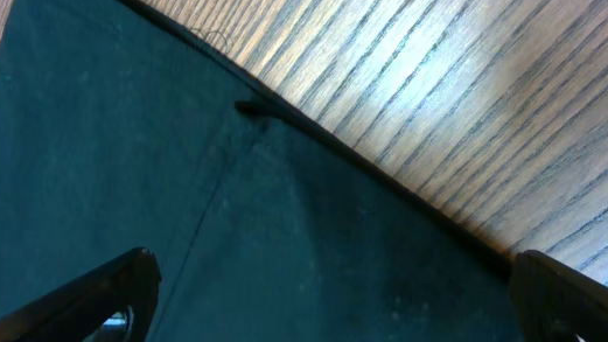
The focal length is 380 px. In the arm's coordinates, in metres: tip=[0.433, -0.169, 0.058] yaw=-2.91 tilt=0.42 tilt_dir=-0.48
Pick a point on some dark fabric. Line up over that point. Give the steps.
Dark fabric: pixel (120, 161)
Where the gripper would land: (383, 193)
Offset right in the picture ≈ -0.142 m
Offset up in the picture ≈ 0.001 m
Picture right, in the arm's axes = (cos(yaw), sin(yaw)) = (cos(-2.91), sin(-2.91)) = (-0.973, -0.230)
Picture up, in the arm's axes = (-sin(yaw), cos(yaw)) = (0.230, -0.973)
Move = offset right × picture right + offset up × picture up = -0.142 × (-0.973, -0.230) + 0.001 × (0.230, -0.973) = (0.138, 0.032) m
Target = tip + move = (0.433, -0.169) + (0.138, 0.032) = (0.571, -0.137) m
Distance to move = √(0.138² + 0.032²) = 0.142 m
Lined up before moving (within 0.02 m)? 0.142 ≥ 0.02, so no
